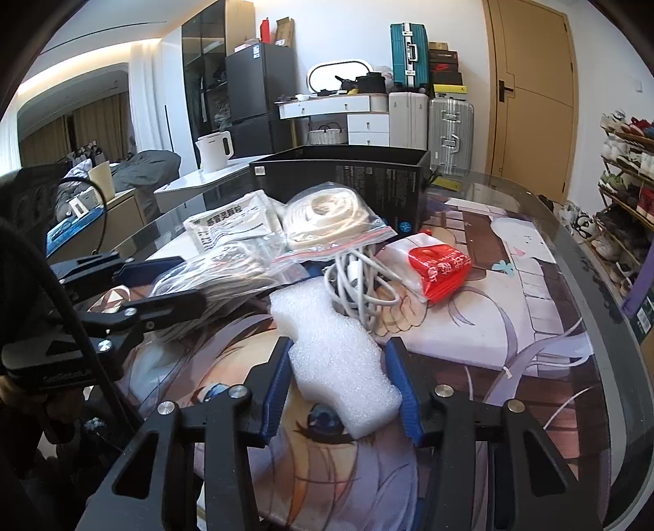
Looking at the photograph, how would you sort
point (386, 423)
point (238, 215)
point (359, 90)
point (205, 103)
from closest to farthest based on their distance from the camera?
point (386, 423) → point (238, 215) → point (359, 90) → point (205, 103)

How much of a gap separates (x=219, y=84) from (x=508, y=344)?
3107 millimetres

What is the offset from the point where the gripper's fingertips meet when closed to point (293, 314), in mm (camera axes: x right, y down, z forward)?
(-26, -20, 1)

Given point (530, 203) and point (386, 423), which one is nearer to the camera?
point (386, 423)

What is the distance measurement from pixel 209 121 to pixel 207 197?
8.940ft

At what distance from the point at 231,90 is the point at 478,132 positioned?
2.400m

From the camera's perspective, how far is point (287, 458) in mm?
88

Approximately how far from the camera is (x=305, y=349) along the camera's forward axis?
4.41 inches

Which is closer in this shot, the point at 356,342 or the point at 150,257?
the point at 356,342

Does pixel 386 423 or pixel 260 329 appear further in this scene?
pixel 260 329

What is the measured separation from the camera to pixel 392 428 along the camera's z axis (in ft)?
0.321

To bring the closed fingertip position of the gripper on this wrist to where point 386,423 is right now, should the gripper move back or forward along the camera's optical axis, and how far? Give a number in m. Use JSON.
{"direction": "back", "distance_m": 0.039}

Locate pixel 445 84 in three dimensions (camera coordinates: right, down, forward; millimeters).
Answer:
(804, -1512, 1332)

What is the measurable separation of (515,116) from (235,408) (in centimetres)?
260.3

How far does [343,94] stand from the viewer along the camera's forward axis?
5.393 feet

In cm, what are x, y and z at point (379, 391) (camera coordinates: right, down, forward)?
(1.6, 4.3, 9.1)

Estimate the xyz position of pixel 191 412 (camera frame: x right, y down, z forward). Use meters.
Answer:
(-0.050, 0.044, 0.066)

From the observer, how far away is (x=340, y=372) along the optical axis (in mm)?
100

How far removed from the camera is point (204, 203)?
1.297 ft

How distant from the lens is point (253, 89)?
1711 mm

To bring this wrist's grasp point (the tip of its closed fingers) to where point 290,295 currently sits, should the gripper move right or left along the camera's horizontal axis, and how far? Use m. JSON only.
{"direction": "left", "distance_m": 0.029}

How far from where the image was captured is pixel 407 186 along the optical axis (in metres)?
0.190

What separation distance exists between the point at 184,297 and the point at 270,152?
93.84 inches

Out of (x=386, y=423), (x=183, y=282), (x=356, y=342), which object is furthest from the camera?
(x=183, y=282)

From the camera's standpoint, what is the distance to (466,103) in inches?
50.60

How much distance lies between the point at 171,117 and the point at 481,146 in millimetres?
3640

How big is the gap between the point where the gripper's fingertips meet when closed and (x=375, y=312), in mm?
28
